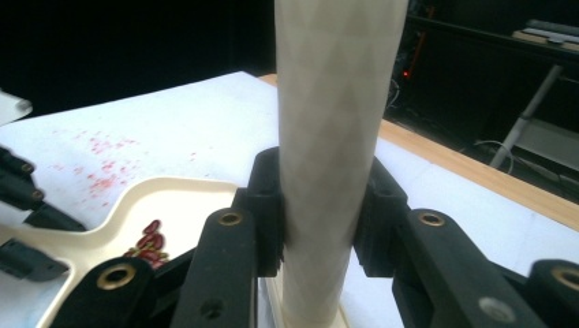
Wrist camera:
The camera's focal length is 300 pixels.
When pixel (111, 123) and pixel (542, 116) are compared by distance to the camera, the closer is pixel (111, 123).
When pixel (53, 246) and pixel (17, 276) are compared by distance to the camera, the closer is pixel (17, 276).
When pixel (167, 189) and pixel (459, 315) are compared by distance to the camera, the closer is pixel (459, 315).
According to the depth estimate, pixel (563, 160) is 1312 millimeters from the camera.
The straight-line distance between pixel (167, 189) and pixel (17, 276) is 124 millimeters.
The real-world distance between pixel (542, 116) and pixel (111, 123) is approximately 1631 millimeters.
